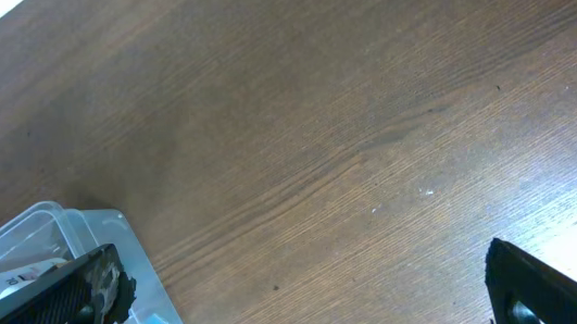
Depth to the container at [52, 231], please. The depth is 12.9 in.
Compute the lateral displacement of the container at [52, 231] from the center of the fingertips. It's 8.8 in left.
